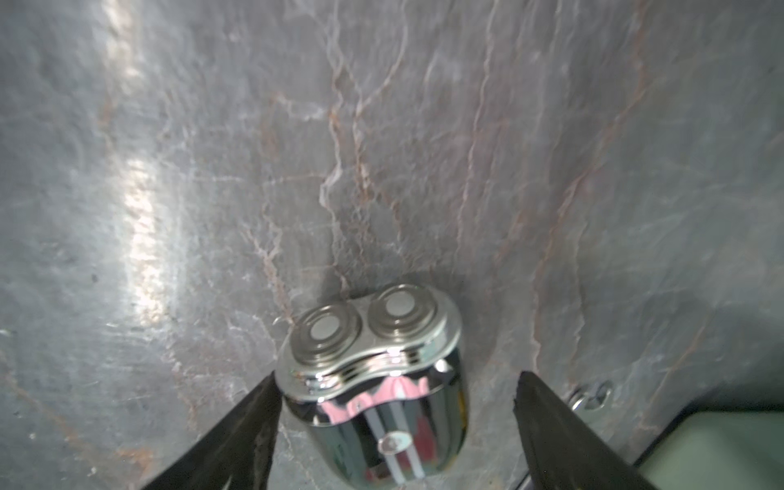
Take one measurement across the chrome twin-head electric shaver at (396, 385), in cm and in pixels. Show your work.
Physical span ≈ 5.0 cm
Endpoints: (294, 416), (461, 366)
Span in the image = sqrt((461 - 294)^2 + (416 - 366)^2) = 174 px
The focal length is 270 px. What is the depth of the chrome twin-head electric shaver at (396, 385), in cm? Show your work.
Depth = focal length * physical span / span in the image = 270 * 5.0 / 174 = 7.8 cm
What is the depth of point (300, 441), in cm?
12.3
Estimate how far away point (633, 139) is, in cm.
9.2
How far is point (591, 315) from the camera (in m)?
0.123
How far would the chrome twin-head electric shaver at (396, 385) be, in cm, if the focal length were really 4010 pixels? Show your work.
Depth = focal length * physical span / span in the image = 4010 * 5.0 / 174 = 115.2 cm
